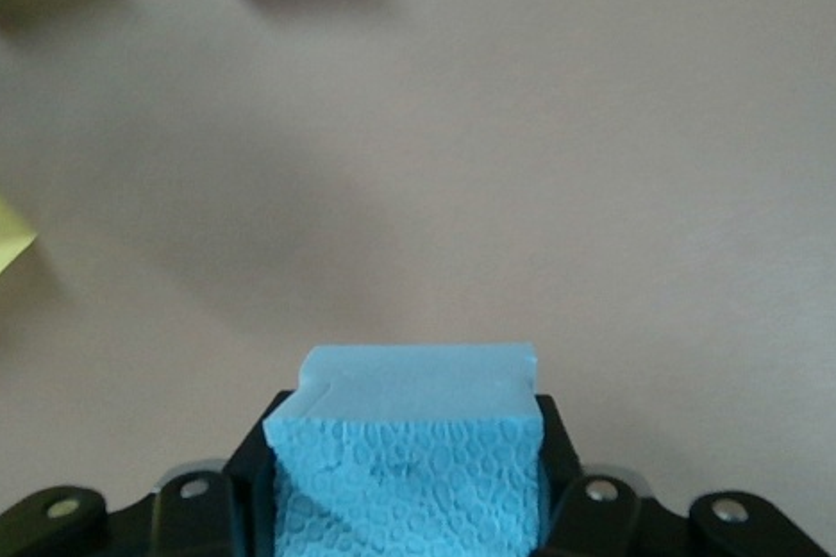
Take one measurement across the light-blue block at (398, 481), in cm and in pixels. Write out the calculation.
Real span ≈ 5.0 cm
Endpoints: (277, 481), (542, 481)
Apparent span = 542 − 277 = 265 px
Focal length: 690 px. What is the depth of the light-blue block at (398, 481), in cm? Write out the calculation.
Depth = focal length × real span ÷ apparent span = 690 × 5.0 ÷ 265 = 13.0 cm
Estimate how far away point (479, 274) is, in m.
0.314
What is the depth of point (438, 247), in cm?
31.4
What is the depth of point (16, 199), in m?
0.323
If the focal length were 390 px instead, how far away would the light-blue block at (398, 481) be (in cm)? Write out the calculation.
Depth = focal length × real span ÷ apparent span = 390 × 5.0 ÷ 265 = 7.4 cm
